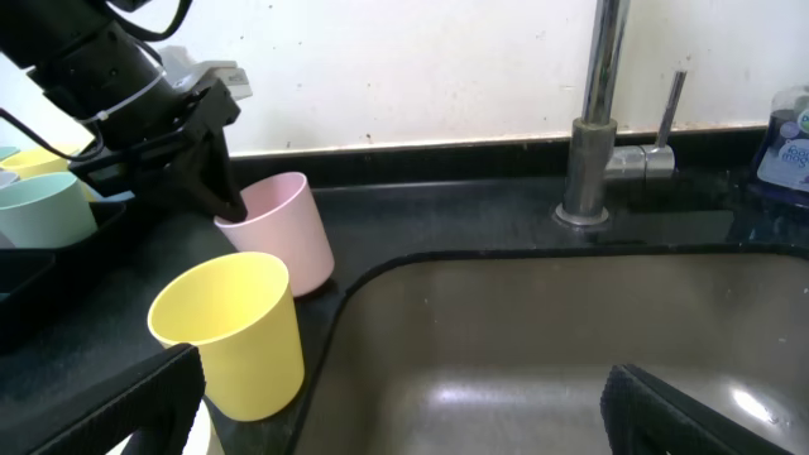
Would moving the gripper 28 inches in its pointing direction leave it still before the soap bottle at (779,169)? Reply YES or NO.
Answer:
NO.
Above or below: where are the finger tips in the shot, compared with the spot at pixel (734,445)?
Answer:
In the shot, the finger tips are above the spot at pixel (734,445).
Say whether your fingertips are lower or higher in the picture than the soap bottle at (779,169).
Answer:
The fingertips are lower in the picture.
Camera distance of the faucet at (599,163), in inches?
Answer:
I'd say 14 inches.
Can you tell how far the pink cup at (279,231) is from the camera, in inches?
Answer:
The camera is 11 inches from the pink cup at (279,231).
